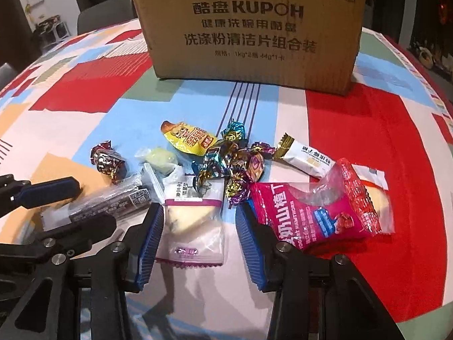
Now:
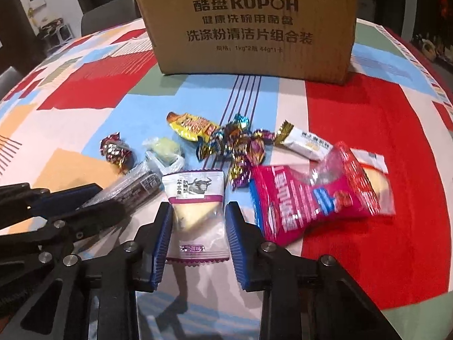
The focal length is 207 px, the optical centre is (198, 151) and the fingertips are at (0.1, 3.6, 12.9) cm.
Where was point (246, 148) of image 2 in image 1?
[246, 164]
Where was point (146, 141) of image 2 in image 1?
[138, 153]
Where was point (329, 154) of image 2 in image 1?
[331, 171]
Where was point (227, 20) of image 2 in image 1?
[228, 24]
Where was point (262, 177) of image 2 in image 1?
[261, 195]
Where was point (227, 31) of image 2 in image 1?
[227, 36]
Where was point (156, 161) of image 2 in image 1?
[152, 172]
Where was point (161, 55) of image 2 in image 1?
[157, 58]
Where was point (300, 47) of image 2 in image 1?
[303, 55]
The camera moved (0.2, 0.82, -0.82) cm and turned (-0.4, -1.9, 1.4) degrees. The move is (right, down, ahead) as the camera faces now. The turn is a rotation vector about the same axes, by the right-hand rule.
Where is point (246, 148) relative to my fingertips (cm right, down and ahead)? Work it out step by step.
Match in image 1: (246, 164)
Lens distortion: small
Corrected for the turn = (246, 164) rotated by (0.4, 1.9, -1.4) degrees = (254, 161)
Shift in y = 161 − 148 = 13 px
Pixels from centre = 161 − 151 = 10 px
Depth = (focal length × move down − pixels from centre × move ahead) ÷ shift = (207 × 0.82 − 10 × (-0.82)) ÷ 13 = (169.74 − (-8.2)) ÷ 13 = 177.94 ÷ 13 = 13.7 cm
Right of the camera = (x − centre x) × depth ÷ focal length = (246 − 198) × 13.7 ÷ 207 = 3.2 cm
Down from the camera = (y − centre y) × depth ÷ focal length = (148 − 151) × 13.7 ÷ 207 = -0.2 cm
From the fingertips = (right, down, depth) − fingertips = (3.2, -0.2, 13.7) − (0.1, 3.6, 12.9) = (3.1, -3.8, 0.8) cm
Would the fingertips close on that exact spot? no
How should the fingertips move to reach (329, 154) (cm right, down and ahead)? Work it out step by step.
Match in image 1: (331, 171)
Lens distortion: too large to triangulate
Depth ≈ 11.8 cm
Right of the camera ≈ 8.8 cm
Down from the camera ≈ 0.2 cm
From the fingertips = (right, down, depth) − fingertips = (8.8, 0.2, 11.8) − (0.1, 3.6, 12.9) = (8.7, -3.4, -1.1) cm
Would the fingertips close on that exact spot? no
